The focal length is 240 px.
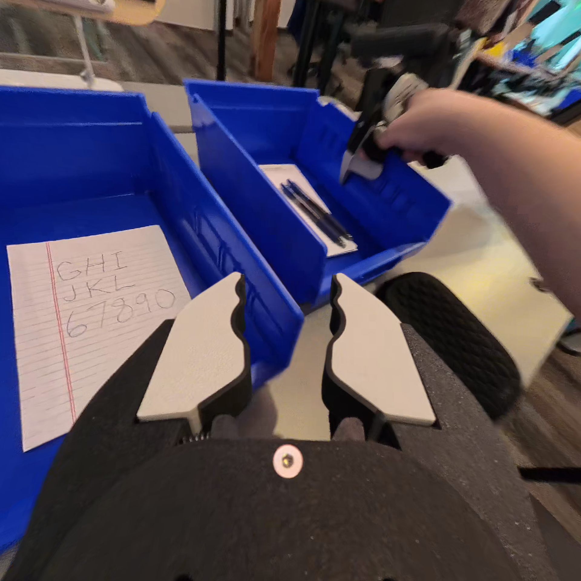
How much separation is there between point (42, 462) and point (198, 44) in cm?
400.1

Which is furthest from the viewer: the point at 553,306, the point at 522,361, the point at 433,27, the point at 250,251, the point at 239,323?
the point at 553,306

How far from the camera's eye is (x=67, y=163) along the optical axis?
0.243 m

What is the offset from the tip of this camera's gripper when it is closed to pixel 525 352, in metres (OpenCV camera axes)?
(0.319, 0.091, 0.185)

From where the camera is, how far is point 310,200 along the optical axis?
36.8 cm

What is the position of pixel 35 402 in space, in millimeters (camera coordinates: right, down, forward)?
(-179, 78, 171)

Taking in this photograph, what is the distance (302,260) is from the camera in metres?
0.228

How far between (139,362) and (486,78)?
211.16 inches

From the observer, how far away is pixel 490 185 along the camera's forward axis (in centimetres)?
22.8

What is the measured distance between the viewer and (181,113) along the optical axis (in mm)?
438

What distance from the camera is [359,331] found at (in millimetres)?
89

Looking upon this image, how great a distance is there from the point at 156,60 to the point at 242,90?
290.2cm

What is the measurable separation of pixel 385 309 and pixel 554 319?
0.479 metres

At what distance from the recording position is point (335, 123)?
0.372m

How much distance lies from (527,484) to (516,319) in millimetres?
1109

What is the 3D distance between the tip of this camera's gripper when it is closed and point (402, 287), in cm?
21.8

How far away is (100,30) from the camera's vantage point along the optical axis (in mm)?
2290

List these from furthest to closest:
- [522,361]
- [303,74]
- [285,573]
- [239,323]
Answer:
[303,74], [522,361], [239,323], [285,573]

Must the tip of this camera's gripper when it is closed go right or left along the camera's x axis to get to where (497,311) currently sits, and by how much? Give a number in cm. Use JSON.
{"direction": "right", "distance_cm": 30.9}

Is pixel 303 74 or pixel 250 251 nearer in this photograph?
pixel 250 251

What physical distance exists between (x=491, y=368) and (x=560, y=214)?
170 mm

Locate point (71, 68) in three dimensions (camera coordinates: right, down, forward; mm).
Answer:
(-1611, -1635, 1793)

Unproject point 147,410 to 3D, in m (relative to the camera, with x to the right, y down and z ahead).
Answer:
(-0.036, 0.030, 0.062)

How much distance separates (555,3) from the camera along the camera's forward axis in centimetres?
267.7

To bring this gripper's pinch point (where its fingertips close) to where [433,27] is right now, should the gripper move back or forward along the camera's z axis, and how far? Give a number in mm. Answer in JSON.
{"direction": "forward", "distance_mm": 106}

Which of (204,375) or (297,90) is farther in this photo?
(297,90)
